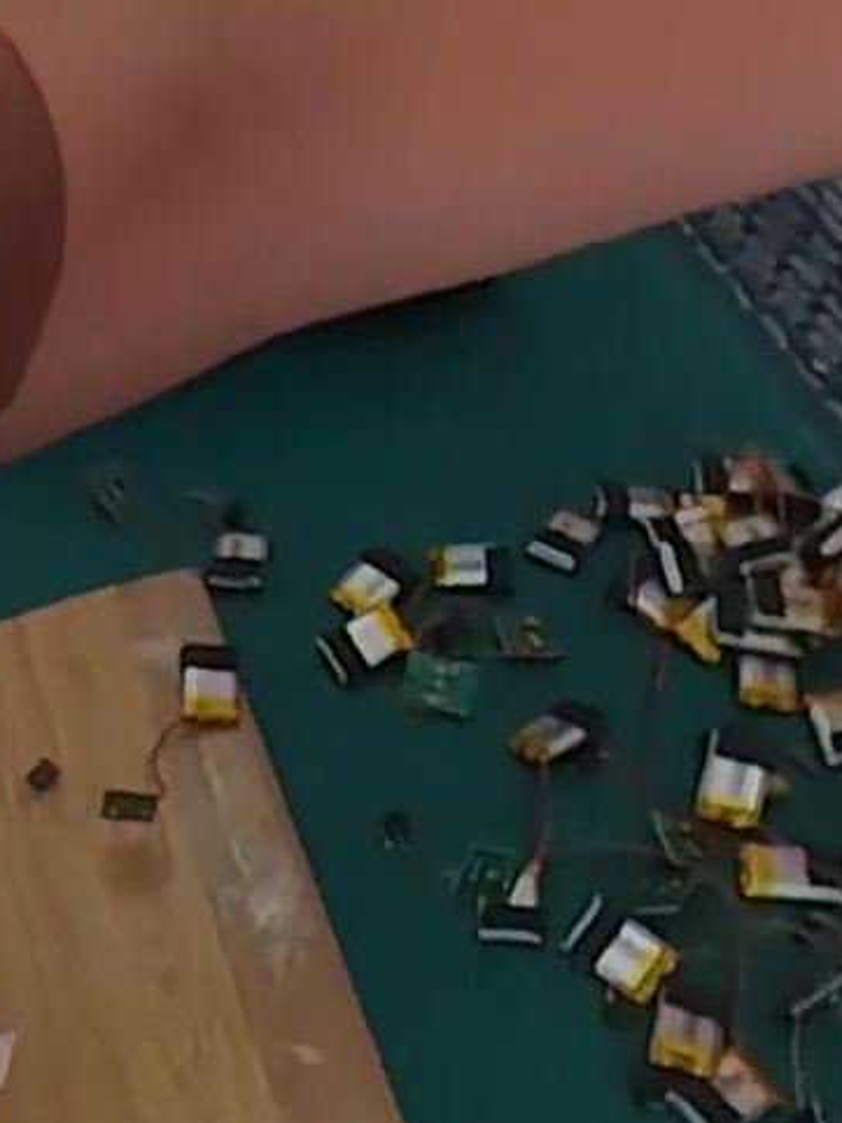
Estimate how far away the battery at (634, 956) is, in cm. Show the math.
Edge pixels: (656, 933), (613, 994)
Physical size ≈ 2.4 cm
Size in pixels = √((656 − 613)² + (994 − 933)²) = 75 px
Focal length ≈ 1520 px
Depth = focal length × physical size / size in pixels = 1520 × 2.4 / 75 = 48.6 cm
